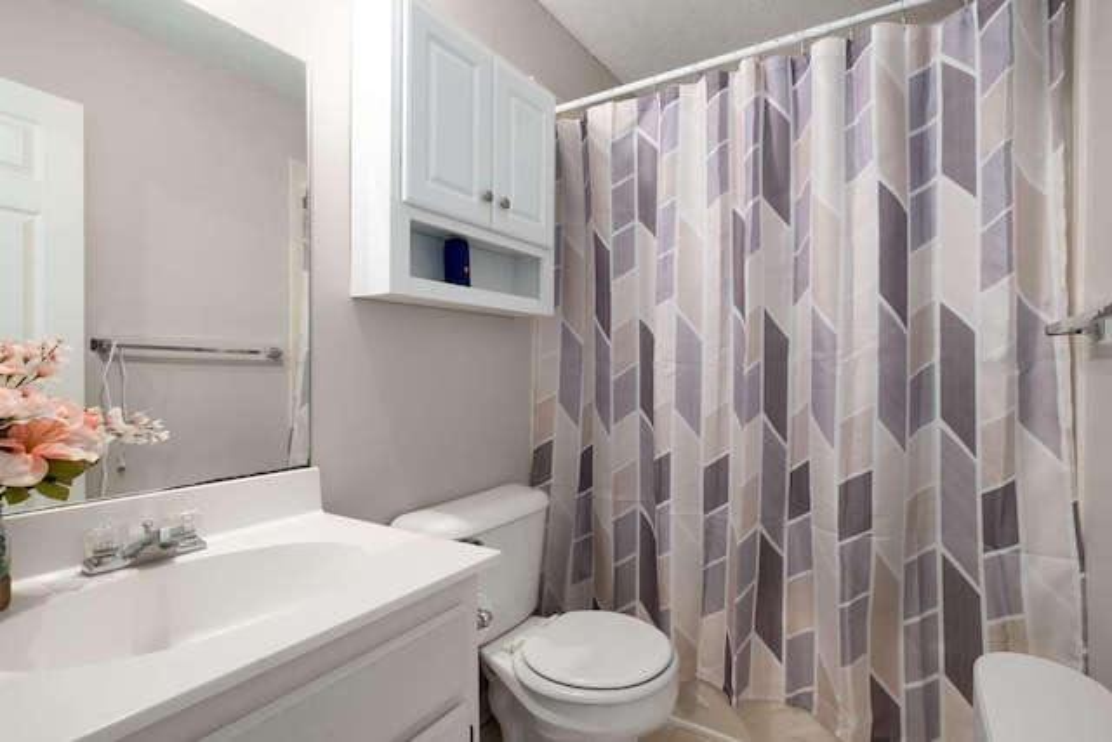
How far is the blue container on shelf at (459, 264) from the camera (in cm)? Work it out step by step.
Endpoints: (456, 236), (458, 285)
Physical span ≈ 13.1 cm
Span in pixels = √((458 − 456)² + (285 − 236)²) = 49 px
Focal length ≈ 560 px
Distance from the camera = focal length × physical span / span in pixels = 560 × 13.1 / 49 = 149.7 cm
